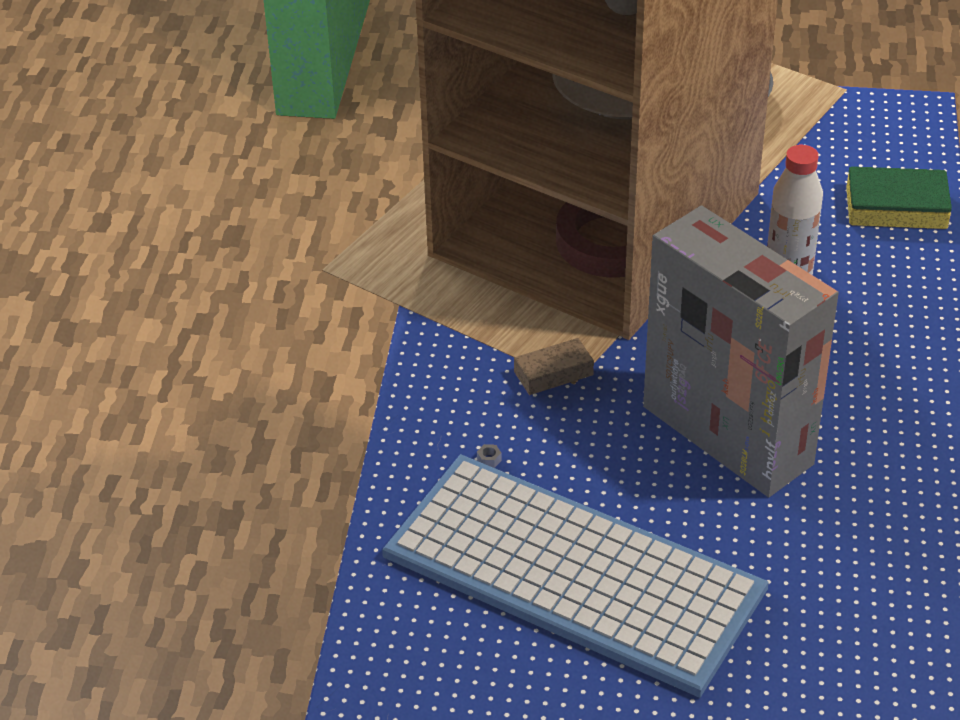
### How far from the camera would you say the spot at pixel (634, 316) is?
6.1 feet

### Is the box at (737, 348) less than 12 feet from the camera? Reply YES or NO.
YES

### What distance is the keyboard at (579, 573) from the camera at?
5.4 feet

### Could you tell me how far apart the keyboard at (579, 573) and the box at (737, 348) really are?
0.8 feet

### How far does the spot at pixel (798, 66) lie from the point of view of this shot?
12.6 feet

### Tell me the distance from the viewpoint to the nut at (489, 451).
5.8 feet

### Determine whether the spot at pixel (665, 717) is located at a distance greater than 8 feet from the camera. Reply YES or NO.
NO

